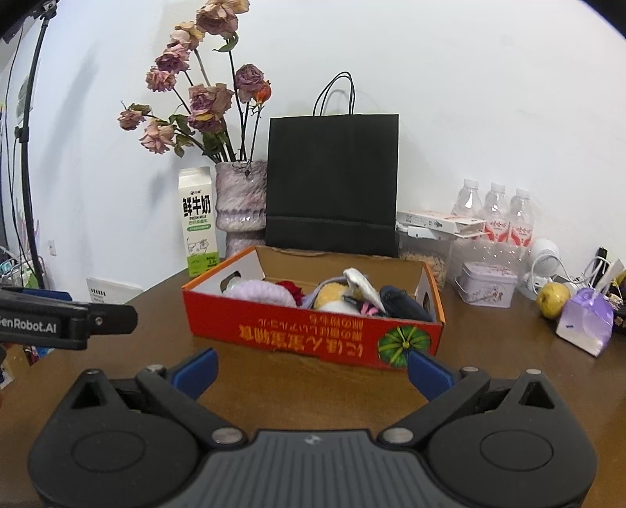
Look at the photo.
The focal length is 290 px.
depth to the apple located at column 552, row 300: 0.383 meters
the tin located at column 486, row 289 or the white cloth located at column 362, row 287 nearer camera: the white cloth
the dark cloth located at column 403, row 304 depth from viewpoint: 0.312 meters
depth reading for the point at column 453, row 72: 0.440 meters
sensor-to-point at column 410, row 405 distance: 0.265 meters
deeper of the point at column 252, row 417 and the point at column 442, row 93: the point at column 442, row 93
